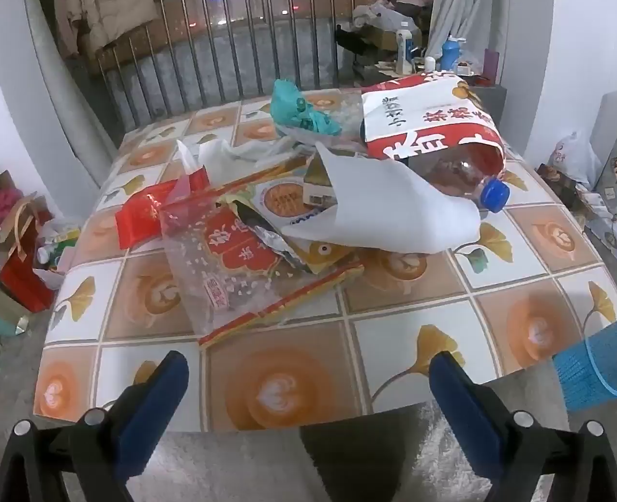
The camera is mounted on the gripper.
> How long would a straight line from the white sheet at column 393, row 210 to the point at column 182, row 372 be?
approx. 5.4 inches
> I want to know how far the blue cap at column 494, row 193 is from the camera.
approx. 8.6 inches
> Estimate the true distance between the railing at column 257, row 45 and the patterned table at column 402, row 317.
approx. 89.9 inches
